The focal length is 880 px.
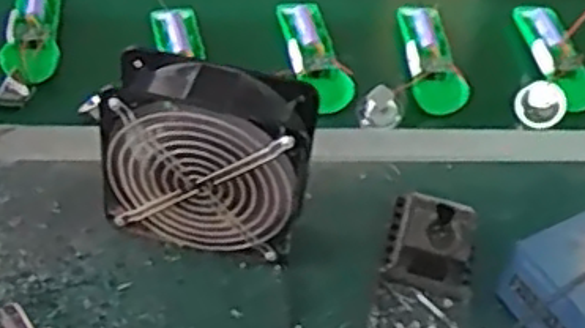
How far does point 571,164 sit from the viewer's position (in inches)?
30.41

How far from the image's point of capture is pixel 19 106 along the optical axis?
0.700 metres

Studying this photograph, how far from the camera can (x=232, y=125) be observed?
564 millimetres

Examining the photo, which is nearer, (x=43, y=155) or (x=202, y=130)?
(x=202, y=130)

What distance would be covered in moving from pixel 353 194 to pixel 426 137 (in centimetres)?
10.7

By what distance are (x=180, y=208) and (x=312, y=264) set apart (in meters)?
0.112

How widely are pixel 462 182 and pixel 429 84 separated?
0.108 meters

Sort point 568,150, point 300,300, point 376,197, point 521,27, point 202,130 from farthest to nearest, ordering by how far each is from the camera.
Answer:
point 521,27, point 568,150, point 376,197, point 300,300, point 202,130

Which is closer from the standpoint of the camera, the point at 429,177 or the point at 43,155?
the point at 43,155

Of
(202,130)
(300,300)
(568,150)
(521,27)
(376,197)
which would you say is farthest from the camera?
(521,27)

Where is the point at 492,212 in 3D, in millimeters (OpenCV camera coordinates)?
(163, 39, 717)

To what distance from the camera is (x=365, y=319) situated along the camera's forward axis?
62.7 cm

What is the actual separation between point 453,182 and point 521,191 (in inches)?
2.22

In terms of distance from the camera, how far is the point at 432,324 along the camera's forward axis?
63.4 cm

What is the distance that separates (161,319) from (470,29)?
0.696 metres

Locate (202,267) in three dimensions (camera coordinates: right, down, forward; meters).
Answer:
(-0.065, 0.075, 0.636)

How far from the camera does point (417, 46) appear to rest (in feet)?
2.763

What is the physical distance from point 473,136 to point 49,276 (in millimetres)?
396

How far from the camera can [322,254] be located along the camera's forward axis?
668mm

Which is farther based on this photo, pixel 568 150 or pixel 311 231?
pixel 568 150

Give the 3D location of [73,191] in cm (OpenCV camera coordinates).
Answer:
(-16.4, 2.1, 65.6)

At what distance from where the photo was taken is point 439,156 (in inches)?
30.28

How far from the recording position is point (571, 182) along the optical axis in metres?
0.740
